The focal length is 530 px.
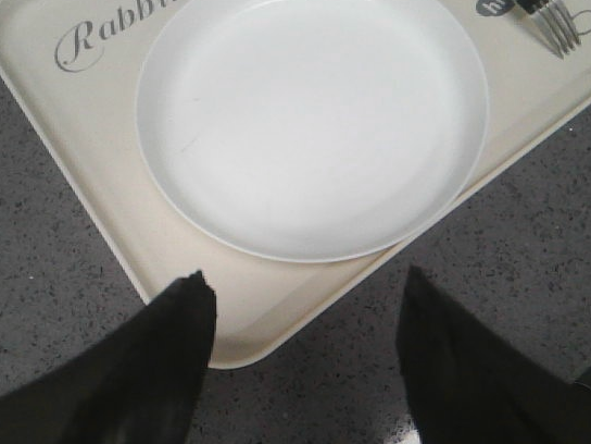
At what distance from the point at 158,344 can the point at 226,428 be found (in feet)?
0.540

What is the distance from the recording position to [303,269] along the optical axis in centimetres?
26.2

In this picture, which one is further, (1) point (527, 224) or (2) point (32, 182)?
(2) point (32, 182)

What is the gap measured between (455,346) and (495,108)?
22.9 centimetres

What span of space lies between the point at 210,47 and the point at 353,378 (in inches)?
7.83

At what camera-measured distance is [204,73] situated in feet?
1.000

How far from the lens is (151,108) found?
285 millimetres

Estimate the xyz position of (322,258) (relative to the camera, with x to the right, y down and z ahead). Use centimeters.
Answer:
(1.2, 1.7, 25.0)

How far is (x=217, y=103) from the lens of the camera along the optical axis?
0.298 m

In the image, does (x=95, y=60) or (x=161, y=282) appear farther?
(x=95, y=60)

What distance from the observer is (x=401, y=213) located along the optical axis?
0.267 metres

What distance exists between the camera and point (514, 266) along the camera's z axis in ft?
0.848

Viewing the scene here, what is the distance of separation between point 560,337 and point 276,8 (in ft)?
0.773

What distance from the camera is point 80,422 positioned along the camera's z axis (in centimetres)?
6.8

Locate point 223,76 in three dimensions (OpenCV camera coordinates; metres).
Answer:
(-0.042, -0.083, 0.304)

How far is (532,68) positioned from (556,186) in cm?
7.2

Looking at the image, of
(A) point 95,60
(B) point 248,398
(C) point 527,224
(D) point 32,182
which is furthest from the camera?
(A) point 95,60

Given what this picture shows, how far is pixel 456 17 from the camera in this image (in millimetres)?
310

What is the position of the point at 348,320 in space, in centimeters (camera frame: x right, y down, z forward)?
(2.5, 4.6, 25.4)

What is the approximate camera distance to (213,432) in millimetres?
241

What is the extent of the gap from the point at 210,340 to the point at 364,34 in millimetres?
238

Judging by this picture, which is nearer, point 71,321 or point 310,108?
point 71,321

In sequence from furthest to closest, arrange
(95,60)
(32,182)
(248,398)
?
(95,60)
(32,182)
(248,398)
